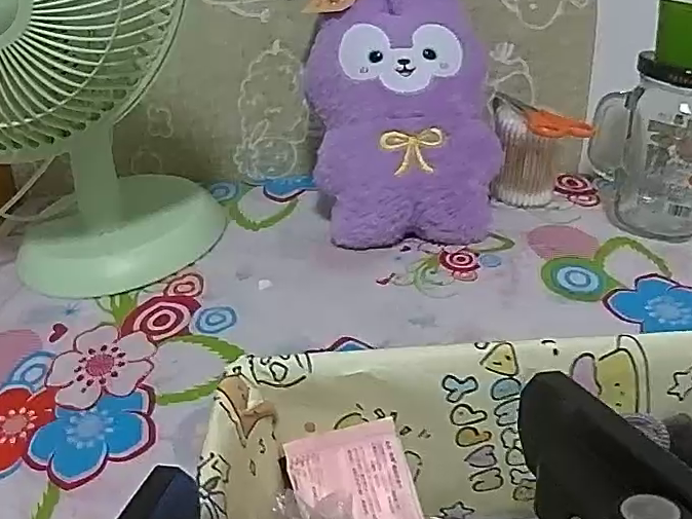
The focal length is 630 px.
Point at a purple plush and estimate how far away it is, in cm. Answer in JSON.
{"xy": [394, 70], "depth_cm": 43.4}
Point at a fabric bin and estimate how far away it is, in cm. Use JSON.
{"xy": [451, 400], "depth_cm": 20.8}
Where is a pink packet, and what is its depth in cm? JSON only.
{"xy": [359, 459], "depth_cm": 20.4}
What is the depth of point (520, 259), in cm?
45.1
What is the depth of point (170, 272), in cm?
42.6
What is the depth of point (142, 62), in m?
0.33
